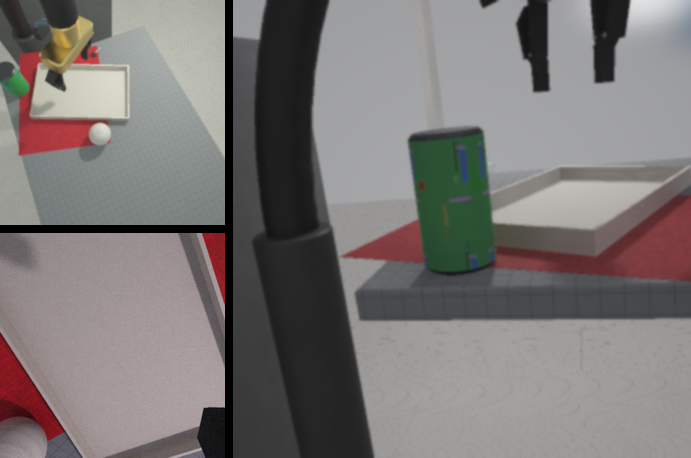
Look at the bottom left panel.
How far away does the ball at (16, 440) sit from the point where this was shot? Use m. 0.242 metres
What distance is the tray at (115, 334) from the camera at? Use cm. 24.6 centimetres
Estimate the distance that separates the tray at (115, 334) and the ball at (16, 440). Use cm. 14.5 centimetres
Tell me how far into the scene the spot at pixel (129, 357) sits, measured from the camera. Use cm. 25.5 centimetres
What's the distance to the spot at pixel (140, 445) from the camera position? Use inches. 11.7 inches
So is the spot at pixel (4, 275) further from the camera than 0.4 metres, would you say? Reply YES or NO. NO
